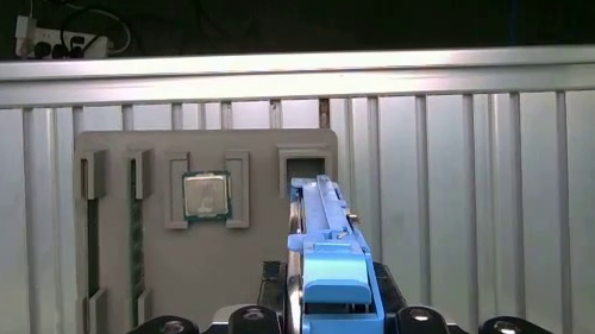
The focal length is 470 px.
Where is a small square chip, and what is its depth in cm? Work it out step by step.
Position in the image: (206, 197)
Endpoints: (205, 171), (207, 218)
Size in pixels = √((207 - 205)² + (218 - 171)²) = 47 px
Actual size ≈ 3.7 cm
Distance from the camera = focal length × actual size / size in pixels = 470 × 3.7 / 47 = 37.0 cm
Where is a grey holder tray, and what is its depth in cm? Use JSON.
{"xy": [215, 283], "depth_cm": 36.9}
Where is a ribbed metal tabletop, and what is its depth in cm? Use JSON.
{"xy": [537, 212], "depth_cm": 38.9}
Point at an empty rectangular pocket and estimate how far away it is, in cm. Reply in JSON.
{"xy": [305, 165], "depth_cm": 37.1}
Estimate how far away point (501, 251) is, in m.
0.388
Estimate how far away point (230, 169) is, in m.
0.363
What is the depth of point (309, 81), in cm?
38.3
